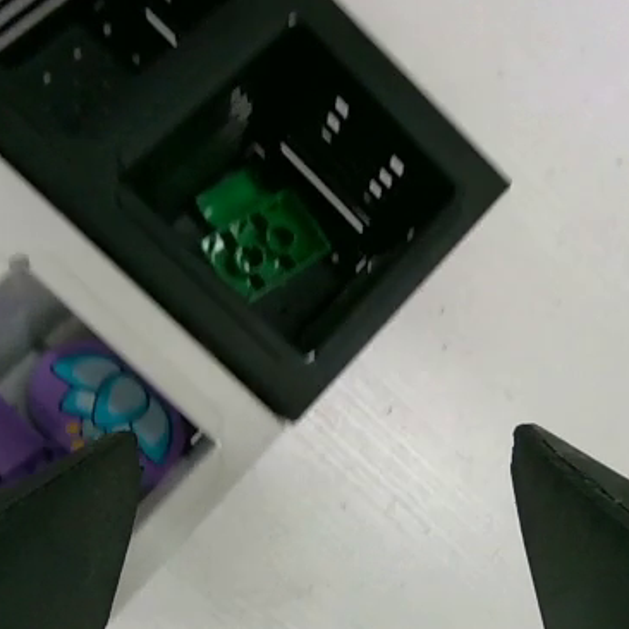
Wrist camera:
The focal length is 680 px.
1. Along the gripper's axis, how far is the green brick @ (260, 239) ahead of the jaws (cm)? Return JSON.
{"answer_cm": 14.5}
